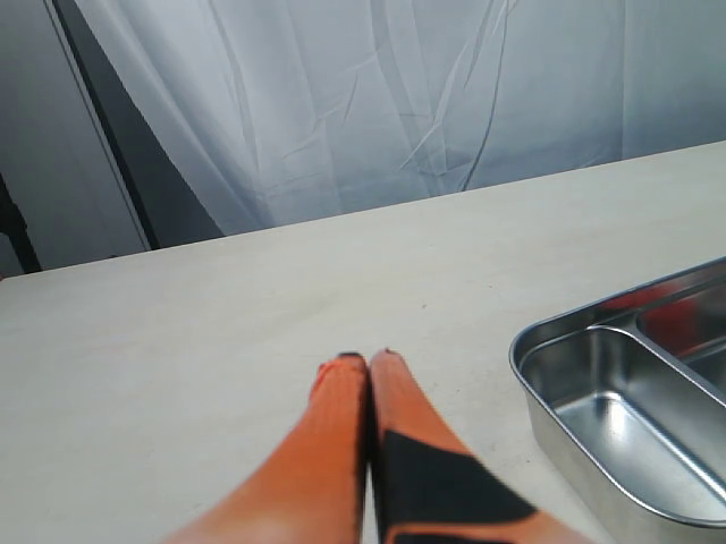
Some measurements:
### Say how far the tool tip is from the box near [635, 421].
Looks like 11.4 in.

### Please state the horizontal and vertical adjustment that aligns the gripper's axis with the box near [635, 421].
Move 6.5 in right and 5.8 in down.

